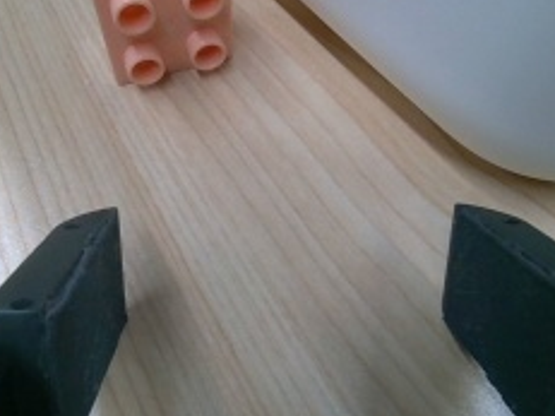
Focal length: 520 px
[INFO] 3D dist the spot at pixel (479, 126) to the spot at pixel (356, 222) (cm): 3.2
[INFO] farther from viewpoint the spot at pixel (479, 126) vs the spot at pixel (78, 90): spot at pixel (78, 90)
[INFO] true distance the spot at pixel (44, 121) to the spot at pixel (49, 277) (cm): 7.9
[INFO] the spot at pixel (176, 92) camera depth (cm): 13.4
[INFO] true distance the spot at pixel (176, 92) to the spot at pixel (99, 169) (cm): 2.9
